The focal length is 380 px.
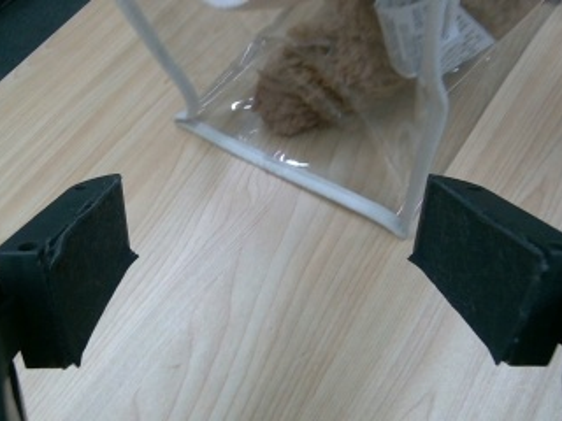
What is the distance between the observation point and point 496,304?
0.079m

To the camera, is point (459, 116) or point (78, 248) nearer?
point (78, 248)

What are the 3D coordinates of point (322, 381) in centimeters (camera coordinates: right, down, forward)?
(2.2, 9.5, 21.2)

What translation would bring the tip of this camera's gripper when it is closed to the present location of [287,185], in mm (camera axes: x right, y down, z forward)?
(8, -14, 167)

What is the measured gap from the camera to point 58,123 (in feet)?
1.102

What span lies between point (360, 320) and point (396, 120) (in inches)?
5.90

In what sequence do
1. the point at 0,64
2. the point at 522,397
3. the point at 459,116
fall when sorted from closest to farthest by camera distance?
the point at 522,397, the point at 459,116, the point at 0,64

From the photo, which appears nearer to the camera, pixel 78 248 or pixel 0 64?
pixel 78 248

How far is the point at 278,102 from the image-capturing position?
10.60 inches

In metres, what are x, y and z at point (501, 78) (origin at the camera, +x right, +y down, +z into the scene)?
(0.164, -0.099, 0.298)

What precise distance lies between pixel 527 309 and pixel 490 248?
0.013m

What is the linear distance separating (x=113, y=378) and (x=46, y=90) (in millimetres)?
294

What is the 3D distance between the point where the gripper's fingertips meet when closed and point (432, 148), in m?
0.115

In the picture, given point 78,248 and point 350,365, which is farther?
point 350,365

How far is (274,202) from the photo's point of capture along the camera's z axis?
269mm

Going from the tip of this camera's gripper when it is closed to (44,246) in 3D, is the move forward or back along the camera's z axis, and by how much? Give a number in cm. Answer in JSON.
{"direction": "back", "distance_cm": 4.3}

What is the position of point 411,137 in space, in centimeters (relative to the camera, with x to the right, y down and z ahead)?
(9.3, -5.2, 28.0)

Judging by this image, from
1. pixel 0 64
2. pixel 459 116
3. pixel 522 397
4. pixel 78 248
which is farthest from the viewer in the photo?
pixel 0 64

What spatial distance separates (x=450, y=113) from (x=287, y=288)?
0.175 meters

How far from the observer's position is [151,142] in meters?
0.310

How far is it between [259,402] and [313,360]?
0.038m

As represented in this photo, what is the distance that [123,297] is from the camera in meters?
0.249

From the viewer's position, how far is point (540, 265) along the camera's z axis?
0.069 metres

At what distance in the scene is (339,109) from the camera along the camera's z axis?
10.74 inches

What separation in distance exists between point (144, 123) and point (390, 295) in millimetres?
239

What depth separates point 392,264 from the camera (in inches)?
9.41

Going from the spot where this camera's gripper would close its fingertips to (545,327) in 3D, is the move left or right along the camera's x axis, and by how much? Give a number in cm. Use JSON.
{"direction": "right", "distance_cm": 5.3}
